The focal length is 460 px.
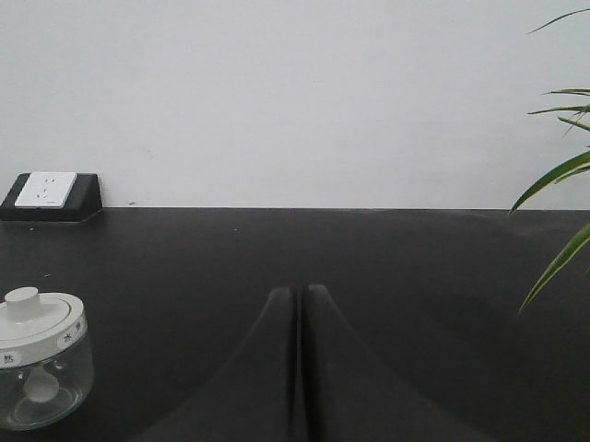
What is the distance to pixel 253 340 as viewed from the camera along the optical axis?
90mm

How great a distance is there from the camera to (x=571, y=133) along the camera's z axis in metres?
0.866

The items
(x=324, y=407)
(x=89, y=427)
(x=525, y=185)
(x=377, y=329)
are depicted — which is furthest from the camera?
(x=525, y=185)

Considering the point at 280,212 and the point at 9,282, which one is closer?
the point at 9,282

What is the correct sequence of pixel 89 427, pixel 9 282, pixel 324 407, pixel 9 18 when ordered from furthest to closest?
pixel 9 18 → pixel 9 282 → pixel 89 427 → pixel 324 407

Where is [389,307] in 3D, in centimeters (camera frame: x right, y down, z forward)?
(10.9, 12.1, 53.9)

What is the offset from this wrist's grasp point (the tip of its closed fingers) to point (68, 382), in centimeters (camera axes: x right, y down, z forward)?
(-17.9, 11.0, 23.8)

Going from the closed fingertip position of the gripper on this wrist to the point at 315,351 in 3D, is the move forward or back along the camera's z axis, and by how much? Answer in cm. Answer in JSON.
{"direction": "back", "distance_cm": 3.1}

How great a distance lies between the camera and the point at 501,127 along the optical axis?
859 mm

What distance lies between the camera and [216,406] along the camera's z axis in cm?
6.8

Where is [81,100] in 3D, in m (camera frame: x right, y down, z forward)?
(-0.398, -0.193, 0.847)

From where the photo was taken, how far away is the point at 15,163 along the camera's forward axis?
88.7 centimetres

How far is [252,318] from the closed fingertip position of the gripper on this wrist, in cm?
41.2

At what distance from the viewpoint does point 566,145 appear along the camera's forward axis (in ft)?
2.868

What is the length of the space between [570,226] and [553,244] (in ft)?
0.343

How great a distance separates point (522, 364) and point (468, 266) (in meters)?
0.223

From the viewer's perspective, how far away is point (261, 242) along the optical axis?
726 millimetres

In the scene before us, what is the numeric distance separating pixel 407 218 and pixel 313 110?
265 mm

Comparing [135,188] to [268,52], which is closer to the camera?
[268,52]

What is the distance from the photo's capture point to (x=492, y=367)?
0.433 m

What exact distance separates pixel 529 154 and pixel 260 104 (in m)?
0.519

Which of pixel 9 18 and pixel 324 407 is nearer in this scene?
pixel 324 407

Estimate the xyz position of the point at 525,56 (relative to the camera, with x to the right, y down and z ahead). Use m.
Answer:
(0.406, -0.264, 0.817)

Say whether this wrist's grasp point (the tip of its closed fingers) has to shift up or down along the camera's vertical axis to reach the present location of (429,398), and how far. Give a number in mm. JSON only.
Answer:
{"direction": "down", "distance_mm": 136}

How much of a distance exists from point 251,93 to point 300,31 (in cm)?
13.8

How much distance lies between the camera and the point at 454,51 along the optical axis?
812mm

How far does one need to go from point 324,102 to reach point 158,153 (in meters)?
0.333
